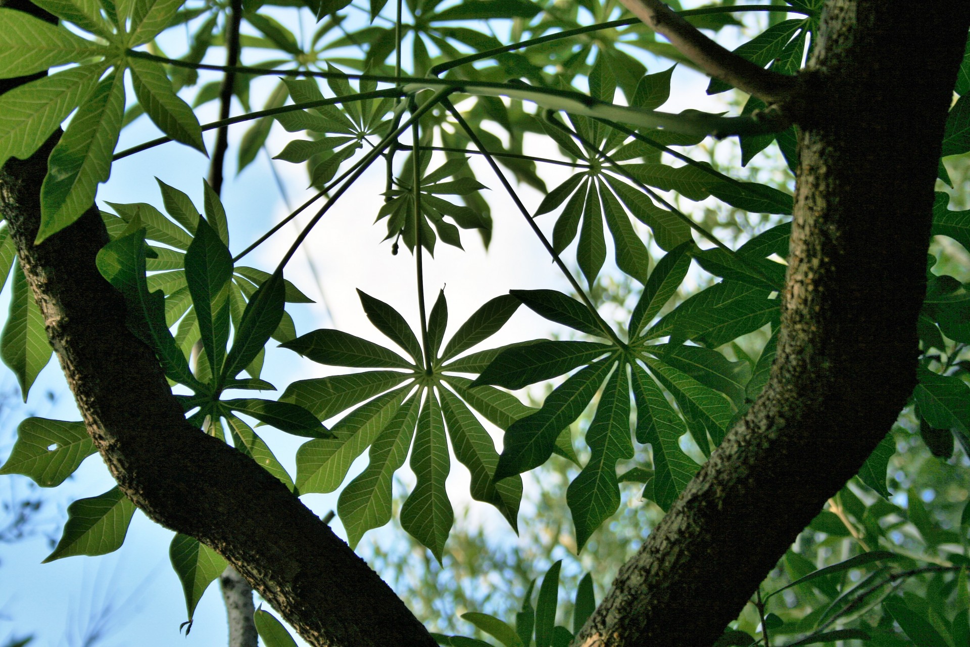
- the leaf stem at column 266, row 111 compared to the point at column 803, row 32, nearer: the leaf stem at column 266, row 111
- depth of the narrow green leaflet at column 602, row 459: 63.0 centimeters
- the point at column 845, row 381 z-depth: 48.7 centimeters
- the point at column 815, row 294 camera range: 48.1 centimeters
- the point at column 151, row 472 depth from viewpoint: 56.8 centimeters
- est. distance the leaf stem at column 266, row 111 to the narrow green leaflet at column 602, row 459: 33.8 centimeters
